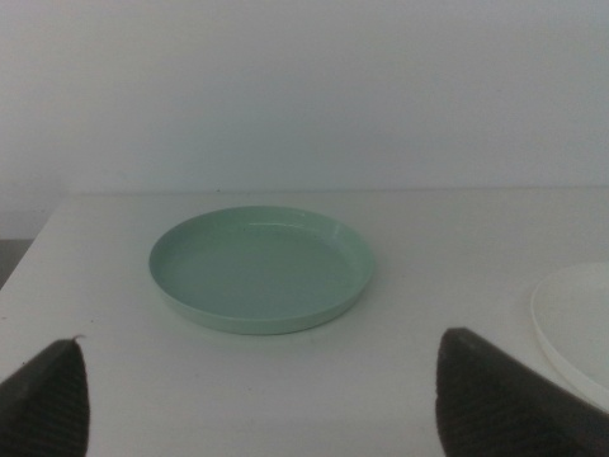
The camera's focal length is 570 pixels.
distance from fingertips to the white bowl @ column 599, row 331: 37 cm
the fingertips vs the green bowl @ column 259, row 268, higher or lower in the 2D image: lower
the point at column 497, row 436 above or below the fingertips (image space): below
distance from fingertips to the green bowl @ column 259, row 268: 36 cm
